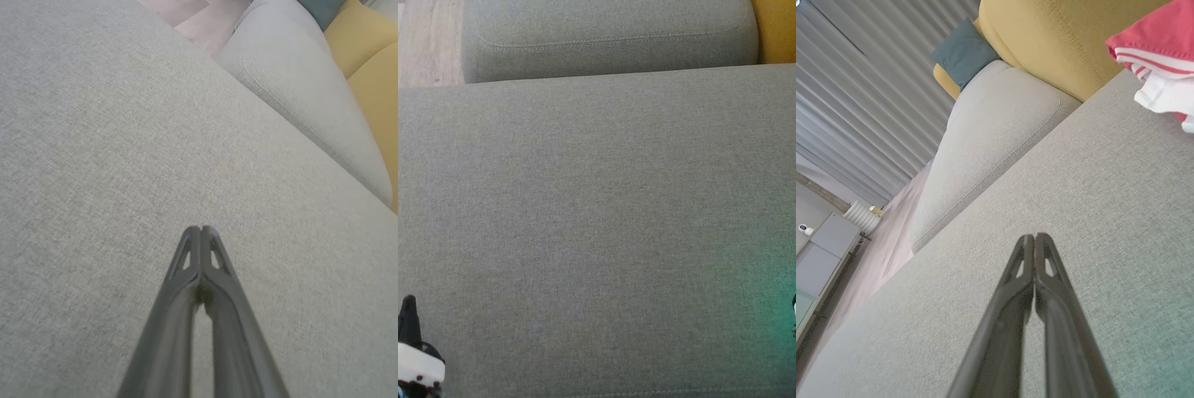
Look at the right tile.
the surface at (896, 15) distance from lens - 127.1in
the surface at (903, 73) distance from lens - 137.1in
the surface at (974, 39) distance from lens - 100.0in
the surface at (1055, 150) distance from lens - 13.0in
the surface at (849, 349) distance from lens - 16.3in
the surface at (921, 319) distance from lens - 11.6in
